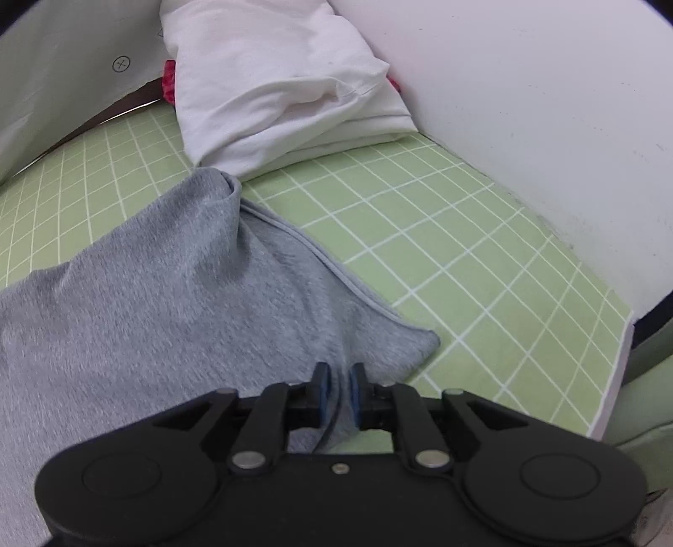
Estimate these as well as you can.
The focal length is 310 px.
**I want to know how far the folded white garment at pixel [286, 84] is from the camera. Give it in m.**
Maybe 0.234 m.

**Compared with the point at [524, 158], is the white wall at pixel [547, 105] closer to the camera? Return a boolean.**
True

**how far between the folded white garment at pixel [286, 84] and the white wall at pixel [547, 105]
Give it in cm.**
It comes to 26.2 cm.

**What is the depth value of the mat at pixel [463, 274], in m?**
The camera is 0.241 m from the mat at pixel [463, 274].

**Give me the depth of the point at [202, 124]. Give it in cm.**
The camera is 23.2 cm from the point at [202, 124].

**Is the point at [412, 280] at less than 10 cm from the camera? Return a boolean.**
False

